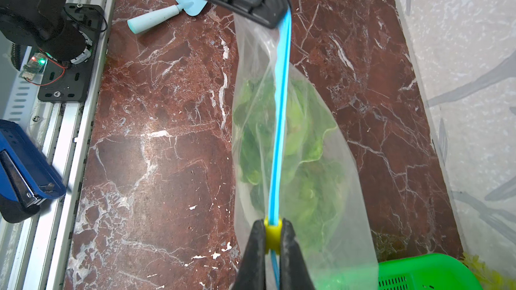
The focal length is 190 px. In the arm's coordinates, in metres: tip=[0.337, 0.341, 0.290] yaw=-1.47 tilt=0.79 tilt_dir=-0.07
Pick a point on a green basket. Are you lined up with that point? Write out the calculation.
Green basket: at (450, 272)
Going straight down, the gripper lands at: (246, 196)
Offset right in the image ≈ 0.302 m
Offset up in the image ≈ -0.092 m
Image right, in the arm's axes = (cos(yaw), sin(yaw)) = (cos(-1.47), sin(-1.47)) = (0.101, -0.995)
Image up, in the arm's axes = (-sin(yaw), cos(yaw)) = (0.995, 0.101)
Move = offset right × image right + offset up × image up = 0.302 × (0.101, -0.995) + (-0.092) × (0.995, 0.101) = (-0.061, -0.310) m
Goal = tip + move = (0.337, 0.341) + (-0.061, -0.310) = (0.276, 0.031) m
Length of the move = √((-0.061)² + (-0.310)²) = 0.316 m
Lined up (within 0.02 m)? 0.316 ≥ 0.02, so no
